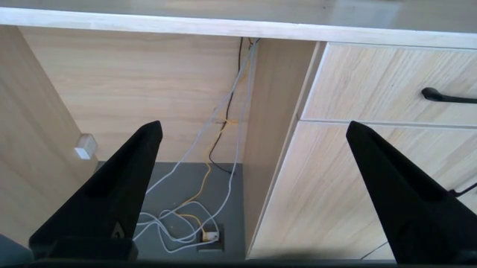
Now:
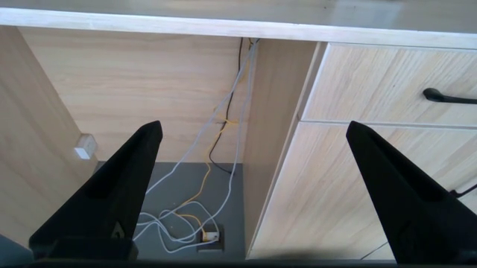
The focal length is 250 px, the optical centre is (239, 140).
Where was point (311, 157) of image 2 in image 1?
[310, 156]
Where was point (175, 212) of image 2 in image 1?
[175, 212]
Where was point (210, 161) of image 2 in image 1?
[210, 161]
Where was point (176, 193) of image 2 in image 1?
[176, 193]
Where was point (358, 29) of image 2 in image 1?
[357, 29]
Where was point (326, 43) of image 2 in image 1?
[325, 43]
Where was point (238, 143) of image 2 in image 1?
[238, 143]
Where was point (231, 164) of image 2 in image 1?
[231, 164]
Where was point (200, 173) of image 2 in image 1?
[200, 173]
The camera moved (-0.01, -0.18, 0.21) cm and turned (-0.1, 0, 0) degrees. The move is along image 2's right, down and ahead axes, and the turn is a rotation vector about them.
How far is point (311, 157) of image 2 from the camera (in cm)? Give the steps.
Match in image 1: (310, 156)
Lens distortion: small
Without the rotation = (310, 156) rotated by (0.1, 0, 0) degrees = (310, 156)
Parallax in x = 310 - 311 = -1 px, too small to triangulate
Depth by eye: about 44.8 cm
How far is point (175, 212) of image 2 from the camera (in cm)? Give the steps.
Match in image 1: (175, 212)
Lens distortion: small
Without the rotation = (175, 212) rotated by (0.1, 0, 0) degrees = (175, 212)
Parallax in x = 175 - 175 = 0 px, too small to triangulate
Depth by eye: about 112.2 cm
